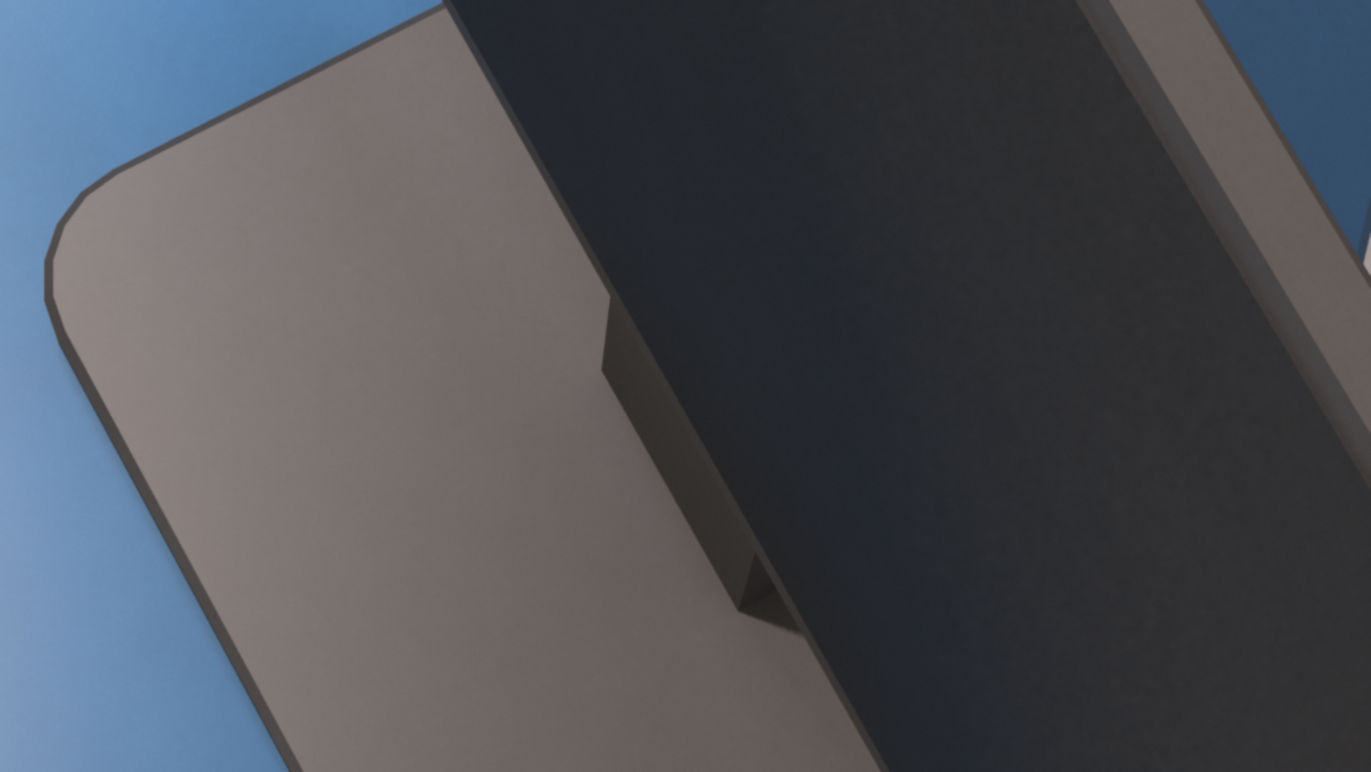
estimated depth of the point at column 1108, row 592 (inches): 21.8
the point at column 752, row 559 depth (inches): 33.2
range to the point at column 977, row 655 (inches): 25.3
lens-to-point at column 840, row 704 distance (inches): 34.8
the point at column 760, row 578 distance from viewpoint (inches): 34.1
